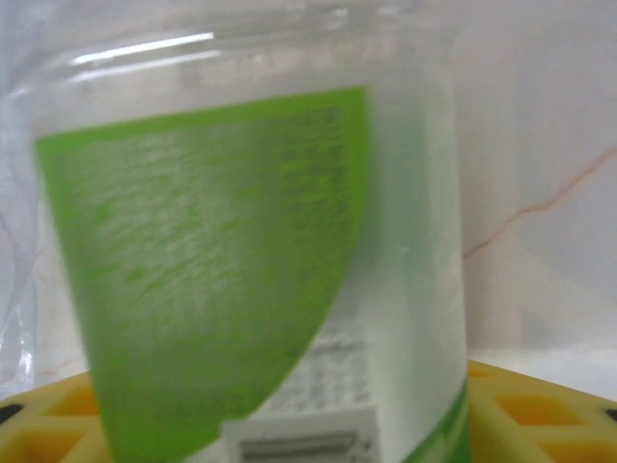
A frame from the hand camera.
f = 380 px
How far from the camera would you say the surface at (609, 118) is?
The camera is 8.6 centimetres from the surface at (609, 118).

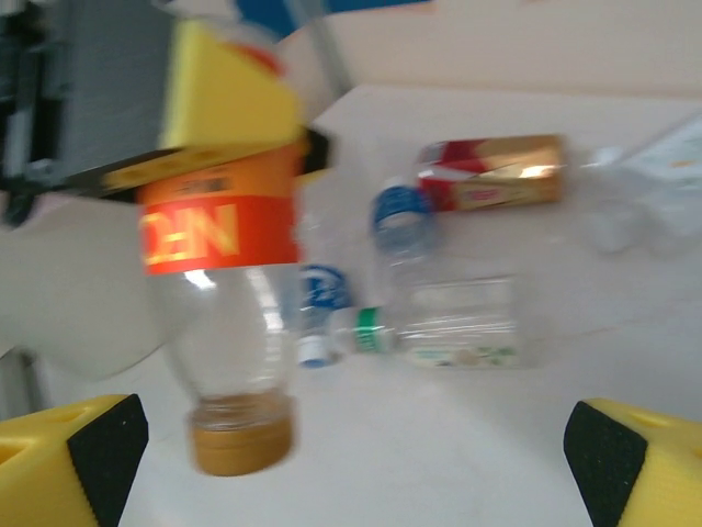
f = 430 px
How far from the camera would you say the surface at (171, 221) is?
The camera is 14.2 centimetres from the surface at (171, 221).

